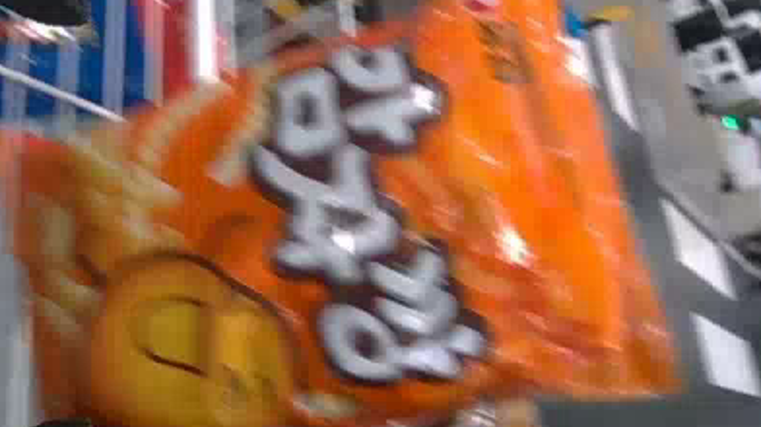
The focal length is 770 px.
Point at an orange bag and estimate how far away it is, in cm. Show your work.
Position in the image: (371, 231)
Edges: (33, 345), (608, 161)
Size in the image = sqrt((608 - 33)^2 + (345 - 161)^2) = 604 px
Actual size ≈ 21.5 cm
Distance = focal length * actual size / size in the image = 770 * 21.5 / 604 = 27.4 cm
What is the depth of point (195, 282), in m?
0.258
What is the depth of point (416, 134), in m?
0.255
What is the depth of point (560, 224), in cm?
25.0
